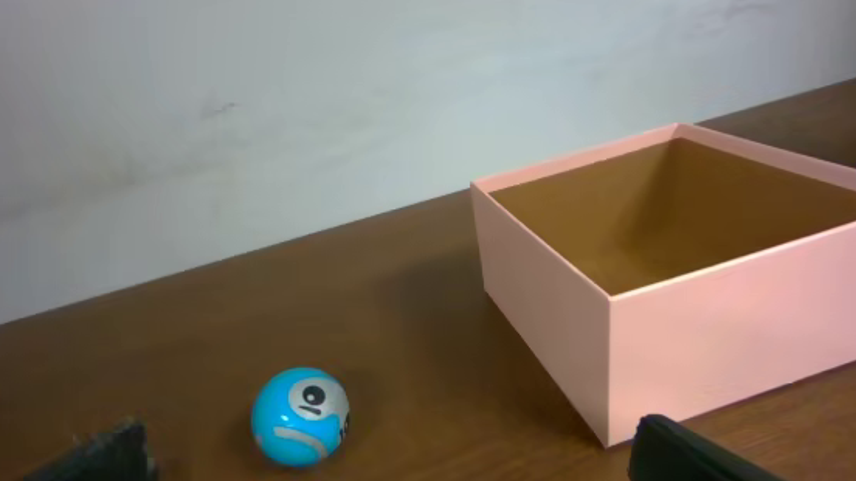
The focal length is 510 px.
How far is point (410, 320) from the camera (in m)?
0.430
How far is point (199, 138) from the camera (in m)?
0.547
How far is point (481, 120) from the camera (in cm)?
61.0
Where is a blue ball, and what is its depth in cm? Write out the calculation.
Position in the image: (300, 419)
Edge pixels: (300, 368), (300, 466)
Apparent size = 466 - 368 = 98 px
True size ≈ 5.6 cm
Depth = focal length × true size / apparent size = 510 × 5.6 / 98 = 29.1 cm
